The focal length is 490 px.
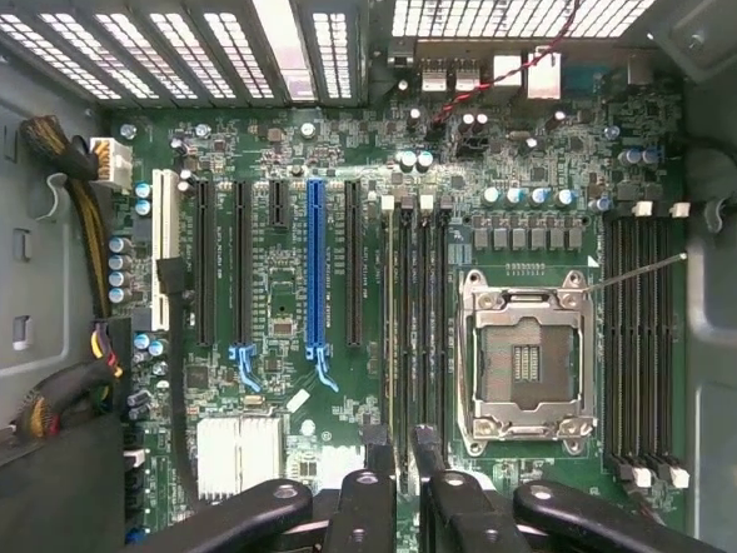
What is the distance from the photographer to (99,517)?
228 millimetres

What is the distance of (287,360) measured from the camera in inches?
10.82

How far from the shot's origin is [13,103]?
0.210 m

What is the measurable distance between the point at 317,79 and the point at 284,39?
4.0 cm

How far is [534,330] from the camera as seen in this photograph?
0.893 feet

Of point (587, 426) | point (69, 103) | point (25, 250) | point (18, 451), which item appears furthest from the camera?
point (587, 426)

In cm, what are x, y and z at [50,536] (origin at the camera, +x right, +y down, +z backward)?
(-12.6, 10.3, -19.3)

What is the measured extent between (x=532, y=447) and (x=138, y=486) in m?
0.220

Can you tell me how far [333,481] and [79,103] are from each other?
0.803 feet

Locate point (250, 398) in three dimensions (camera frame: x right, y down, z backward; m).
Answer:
(-0.065, 0.068, -0.273)

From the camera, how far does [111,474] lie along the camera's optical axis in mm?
240

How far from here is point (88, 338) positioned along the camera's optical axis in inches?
10.42

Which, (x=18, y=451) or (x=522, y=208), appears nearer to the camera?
(x=18, y=451)

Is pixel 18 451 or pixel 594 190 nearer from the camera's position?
pixel 18 451

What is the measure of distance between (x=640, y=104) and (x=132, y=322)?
312 mm

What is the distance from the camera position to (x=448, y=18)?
0.734ft

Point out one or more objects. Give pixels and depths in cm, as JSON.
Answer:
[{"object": "green circuit board", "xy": [284, 387], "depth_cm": 27.5}]

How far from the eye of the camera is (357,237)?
0.272 meters
